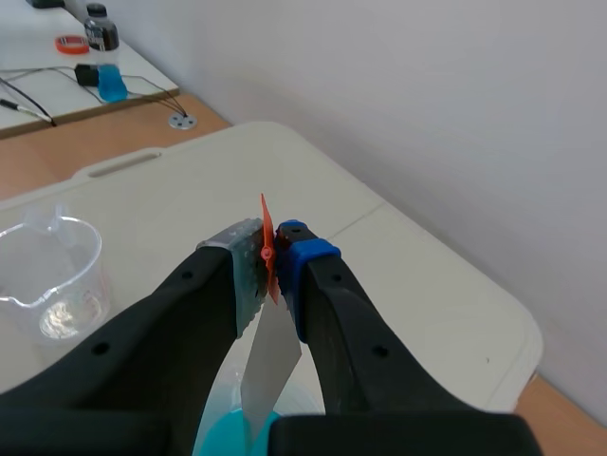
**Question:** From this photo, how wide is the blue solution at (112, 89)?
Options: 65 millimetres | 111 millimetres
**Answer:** 65 millimetres

